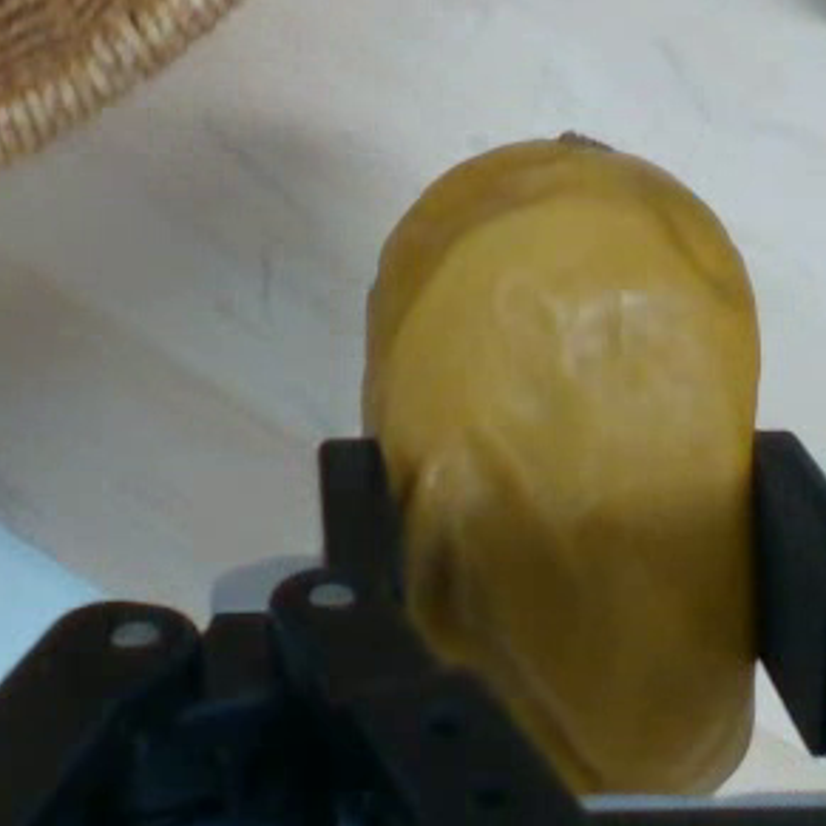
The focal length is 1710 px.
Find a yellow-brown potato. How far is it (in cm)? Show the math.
Position in the image: (563, 307)
Endpoints: (388, 461), (749, 468)
Apparent size = √((749 - 388)² + (468 - 461)²) = 361 px
Physical size ≈ 3.9 cm
Distance = focal length · physical size / apparent size = 1710 · 3.9 / 361 = 18.5 cm
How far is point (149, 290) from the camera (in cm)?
32.8
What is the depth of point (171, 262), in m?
0.328
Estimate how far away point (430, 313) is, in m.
0.189
